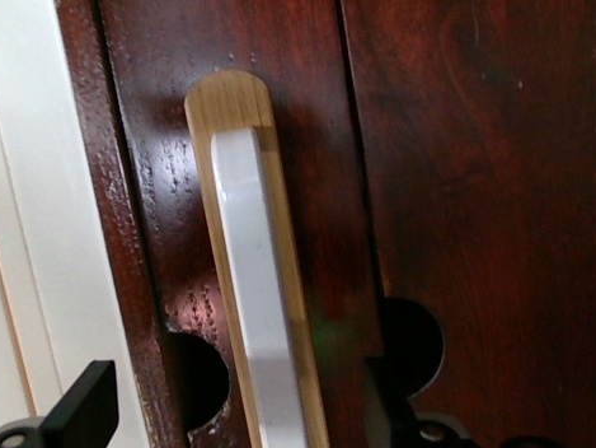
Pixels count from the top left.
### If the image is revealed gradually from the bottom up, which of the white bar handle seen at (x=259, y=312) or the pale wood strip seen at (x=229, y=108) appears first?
the white bar handle

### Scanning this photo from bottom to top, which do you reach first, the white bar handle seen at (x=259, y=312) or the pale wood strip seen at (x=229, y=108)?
the white bar handle

